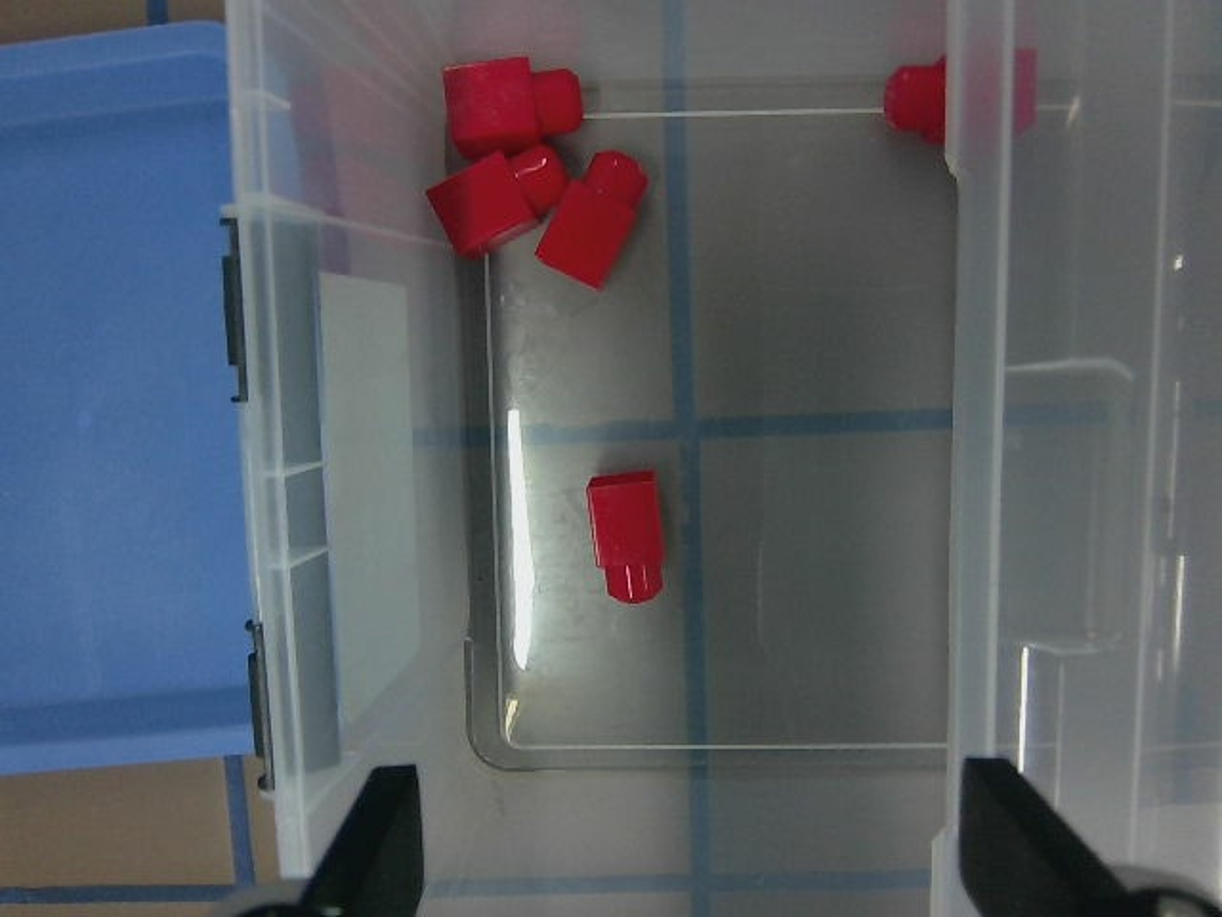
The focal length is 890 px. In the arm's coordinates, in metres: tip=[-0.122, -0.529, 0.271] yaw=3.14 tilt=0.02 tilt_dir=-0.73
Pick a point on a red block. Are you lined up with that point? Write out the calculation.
Red block: pixel (625, 516)
Going straight down, the gripper lands at: (656, 537)
Gap right in the image ≈ -0.013 m
Gap up in the image ≈ 0.010 m
Image right, in the arm's axes = (cos(yaw), sin(yaw)) = (cos(3.14), sin(3.14)) = (-1.000, 0.002)
Image up, in the arm's axes = (-sin(yaw), cos(yaw)) = (-0.002, -1.000)
Move = gap right × image right + gap up × image up = -0.013 × (-1.000, 0.002) + 0.010 × (-0.002, -1.000) = (0.013, -0.010) m
New position = tip + move = (-0.122, -0.529) + (0.013, -0.010) = (-0.109, -0.539) m
Length of the move = √(0.013² + (-0.010)²) = 0.016 m
Lined up (within 0.02 m)? 0.016 < 0.02, so yes
